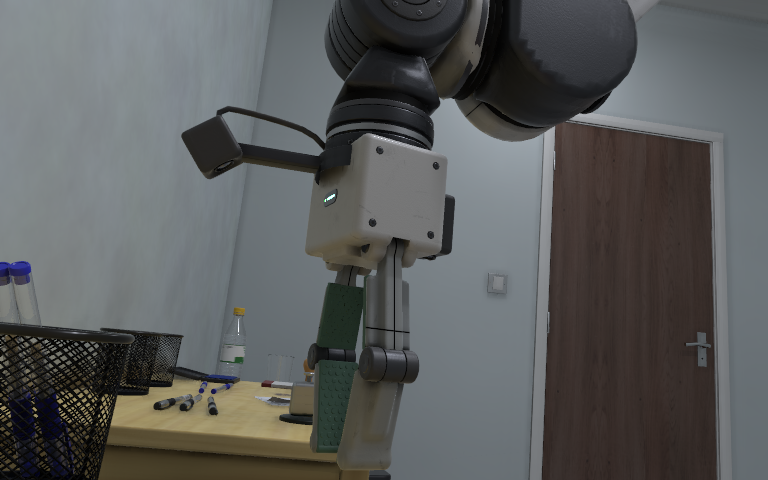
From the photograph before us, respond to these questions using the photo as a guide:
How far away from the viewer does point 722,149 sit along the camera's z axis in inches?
104.47

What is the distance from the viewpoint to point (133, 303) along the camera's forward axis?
1114 mm

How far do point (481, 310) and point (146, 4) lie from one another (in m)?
1.774

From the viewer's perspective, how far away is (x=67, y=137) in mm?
758

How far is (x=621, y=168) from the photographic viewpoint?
8.476 feet

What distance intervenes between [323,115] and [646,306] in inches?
65.97

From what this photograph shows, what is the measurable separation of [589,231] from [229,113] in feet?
5.375

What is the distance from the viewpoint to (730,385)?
8.036 ft

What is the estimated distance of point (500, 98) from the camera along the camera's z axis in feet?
1.133

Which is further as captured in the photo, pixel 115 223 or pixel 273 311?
pixel 273 311

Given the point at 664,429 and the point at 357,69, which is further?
the point at 664,429

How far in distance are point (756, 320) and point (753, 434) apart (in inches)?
19.80

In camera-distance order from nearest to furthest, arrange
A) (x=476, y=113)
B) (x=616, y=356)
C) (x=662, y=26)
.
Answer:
(x=476, y=113) → (x=616, y=356) → (x=662, y=26)

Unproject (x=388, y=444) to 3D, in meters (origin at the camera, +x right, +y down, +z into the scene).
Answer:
(0.002, 0.101, 0.272)

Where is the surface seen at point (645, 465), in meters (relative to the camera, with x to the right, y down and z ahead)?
(1.108, 0.955, 2.336)

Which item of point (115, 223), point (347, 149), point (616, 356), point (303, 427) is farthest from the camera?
point (616, 356)

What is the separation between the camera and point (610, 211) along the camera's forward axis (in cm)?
253.5

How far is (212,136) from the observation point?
28.5cm

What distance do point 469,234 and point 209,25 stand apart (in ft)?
4.579

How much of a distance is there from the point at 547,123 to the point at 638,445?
241.3 cm

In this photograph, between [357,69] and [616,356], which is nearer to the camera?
[357,69]

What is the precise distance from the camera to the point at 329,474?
60.3cm

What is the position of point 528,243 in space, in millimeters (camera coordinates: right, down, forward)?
(643, 16, 2453)
